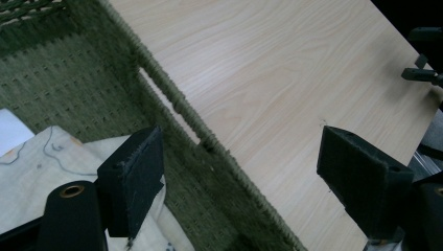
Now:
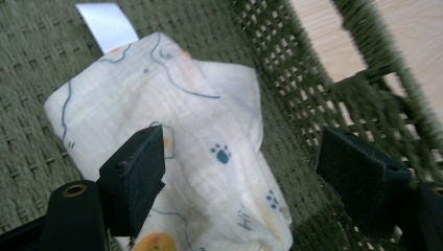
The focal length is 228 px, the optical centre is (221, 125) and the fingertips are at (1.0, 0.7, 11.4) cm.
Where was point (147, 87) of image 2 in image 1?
[41, 181]
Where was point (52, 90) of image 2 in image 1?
out of view
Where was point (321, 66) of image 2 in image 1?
[184, 133]
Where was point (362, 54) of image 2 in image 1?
[194, 131]
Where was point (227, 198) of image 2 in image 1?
out of view
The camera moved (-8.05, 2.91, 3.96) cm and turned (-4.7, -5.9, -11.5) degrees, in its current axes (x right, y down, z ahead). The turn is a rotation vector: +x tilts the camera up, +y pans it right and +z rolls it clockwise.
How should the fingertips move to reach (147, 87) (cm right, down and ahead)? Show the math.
Same point in image 1: (41, 181)
Lens distortion: small
With the camera's turn undone = (41, 181) rotated by (4.7, 5.9, 11.5) degrees = (73, 127)
Disparity in x = 73 - 147 = -74 px
Pixels from centre = 73 - 221 = -148 px
Depth = (focal length * move right - pixels from centre * move ahead) / disparity = (228 * (-8.05) - (-148) * 3.96) / (-74) = (-1835.4 - (-586.08)) / (-74) = -1249.32 / (-74) = 16.9 cm
Right of the camera = (x - centre x) * depth / focal length = (147 - 221) * 16.9 / 228 = -5.5 cm
Down from the camera = (y - centre y) * depth / focal length = (87 - 125) * 16.9 / 228 = -2.8 cm
Offset = (right, down, depth) - fingertips = (-5.5, -2.8, 16.9) - (1.0, 0.7, 11.4) = (-6.5, -3.5, 5.5) cm
Between the fingers? no
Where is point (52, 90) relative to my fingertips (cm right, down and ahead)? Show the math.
Same point in image 1: out of view, so can't triangulate
Estimated depth: about 17.1 cm
Right of the camera = (x - centre x) * depth / focal length = (52 - 221) * 17.1 / 228 = -12.7 cm
Down from the camera = (y - centre y) * depth / focal length = (90 - 125) * 17.1 / 228 = -2.6 cm
Offset = (right, down, depth) - fingertips = (-12.7, -2.6, 17.1) - (1.0, 0.7, 11.4) = (-13.7, -3.3, 5.7) cm
Between the fingers? no
